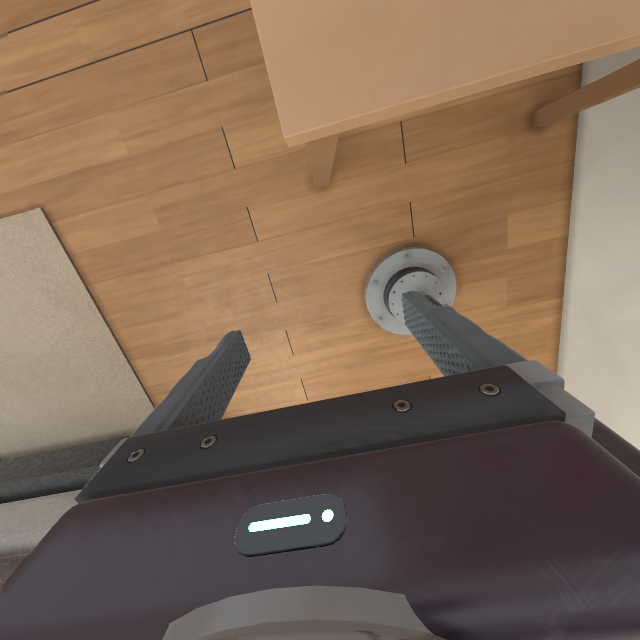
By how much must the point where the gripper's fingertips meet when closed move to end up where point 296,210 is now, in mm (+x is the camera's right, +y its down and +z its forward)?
(-91, -419, 832)

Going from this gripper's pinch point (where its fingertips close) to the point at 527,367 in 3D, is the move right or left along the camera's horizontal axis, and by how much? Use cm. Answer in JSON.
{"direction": "right", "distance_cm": 6.1}

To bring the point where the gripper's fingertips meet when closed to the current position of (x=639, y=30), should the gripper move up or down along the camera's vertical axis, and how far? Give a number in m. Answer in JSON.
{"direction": "up", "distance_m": 0.263}

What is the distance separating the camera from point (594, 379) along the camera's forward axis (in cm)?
106.9

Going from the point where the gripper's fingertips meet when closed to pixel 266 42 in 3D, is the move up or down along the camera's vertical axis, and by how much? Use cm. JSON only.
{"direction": "up", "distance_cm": 25.7}

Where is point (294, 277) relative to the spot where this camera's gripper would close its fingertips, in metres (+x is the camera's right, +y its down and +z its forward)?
(-0.107, -0.181, 0.925)

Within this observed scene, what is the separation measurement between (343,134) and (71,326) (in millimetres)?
1372

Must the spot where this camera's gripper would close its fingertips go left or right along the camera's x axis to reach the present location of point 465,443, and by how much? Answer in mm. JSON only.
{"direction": "right", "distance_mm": 26}

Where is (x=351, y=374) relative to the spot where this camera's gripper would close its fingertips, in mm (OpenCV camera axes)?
(147, 253, 1090)

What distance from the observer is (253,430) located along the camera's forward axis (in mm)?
70

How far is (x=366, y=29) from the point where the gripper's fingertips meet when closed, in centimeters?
27.3

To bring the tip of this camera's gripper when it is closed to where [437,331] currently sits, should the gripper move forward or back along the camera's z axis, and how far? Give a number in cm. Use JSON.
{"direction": "back", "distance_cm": 6.4}

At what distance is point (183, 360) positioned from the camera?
1255 millimetres

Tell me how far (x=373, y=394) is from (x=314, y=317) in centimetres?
110.2

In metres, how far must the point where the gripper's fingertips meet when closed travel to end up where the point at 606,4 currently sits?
0.375

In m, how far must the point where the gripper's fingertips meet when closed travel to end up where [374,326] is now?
1.029

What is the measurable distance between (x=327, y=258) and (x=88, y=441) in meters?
1.569

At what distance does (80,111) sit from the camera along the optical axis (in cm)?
91.2

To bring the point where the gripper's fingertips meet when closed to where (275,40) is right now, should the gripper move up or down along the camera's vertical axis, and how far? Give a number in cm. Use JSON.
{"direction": "up", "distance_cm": 25.8}

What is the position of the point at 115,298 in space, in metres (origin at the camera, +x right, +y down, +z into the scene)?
(-0.873, -0.092, 1.149)
